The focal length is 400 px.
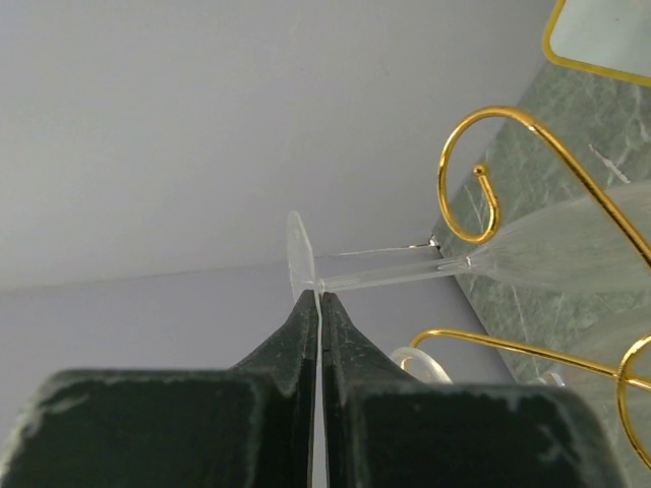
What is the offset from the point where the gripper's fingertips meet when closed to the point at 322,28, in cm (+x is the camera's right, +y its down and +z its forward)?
(-0.3, -22.6, 22.7)

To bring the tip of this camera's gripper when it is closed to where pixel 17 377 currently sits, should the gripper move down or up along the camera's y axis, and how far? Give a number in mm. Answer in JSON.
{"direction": "down", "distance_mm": 127}

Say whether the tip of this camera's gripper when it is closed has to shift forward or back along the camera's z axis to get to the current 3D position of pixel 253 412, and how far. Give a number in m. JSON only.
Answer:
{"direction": "back", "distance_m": 0.116}

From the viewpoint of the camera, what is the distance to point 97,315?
19.80 inches

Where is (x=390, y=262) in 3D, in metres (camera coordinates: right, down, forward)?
(0.114, 0.028, 0.694)

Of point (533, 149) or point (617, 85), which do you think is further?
point (533, 149)

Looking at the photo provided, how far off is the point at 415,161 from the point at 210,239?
30.6 cm

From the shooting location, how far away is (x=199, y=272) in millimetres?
584

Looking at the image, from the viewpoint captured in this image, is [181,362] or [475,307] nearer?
[181,362]

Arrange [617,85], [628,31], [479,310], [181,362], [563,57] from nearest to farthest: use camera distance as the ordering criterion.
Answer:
[628,31] → [563,57] → [617,85] → [181,362] → [479,310]

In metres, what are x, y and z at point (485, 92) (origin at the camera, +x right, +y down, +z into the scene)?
(0.202, -0.194, 0.496)

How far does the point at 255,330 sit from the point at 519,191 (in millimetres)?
403

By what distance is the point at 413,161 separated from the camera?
1.832 ft

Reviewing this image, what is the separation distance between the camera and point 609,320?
0.428m

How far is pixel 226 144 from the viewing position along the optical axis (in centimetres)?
44.2

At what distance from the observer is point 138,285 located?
0.546m

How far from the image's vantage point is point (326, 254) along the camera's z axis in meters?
0.664

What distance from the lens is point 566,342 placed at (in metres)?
0.484

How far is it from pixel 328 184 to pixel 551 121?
0.288 meters

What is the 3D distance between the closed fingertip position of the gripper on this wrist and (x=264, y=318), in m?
0.428

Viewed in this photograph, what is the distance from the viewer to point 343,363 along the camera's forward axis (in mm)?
81

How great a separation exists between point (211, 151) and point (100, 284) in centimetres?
25.1

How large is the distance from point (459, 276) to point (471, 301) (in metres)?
0.046

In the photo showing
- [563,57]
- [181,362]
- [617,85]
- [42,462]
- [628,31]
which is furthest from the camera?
[181,362]

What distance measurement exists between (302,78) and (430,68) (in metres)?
0.149

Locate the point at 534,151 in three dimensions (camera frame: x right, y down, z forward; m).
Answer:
(0.269, -0.121, 0.507)

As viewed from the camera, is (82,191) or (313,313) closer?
(313,313)
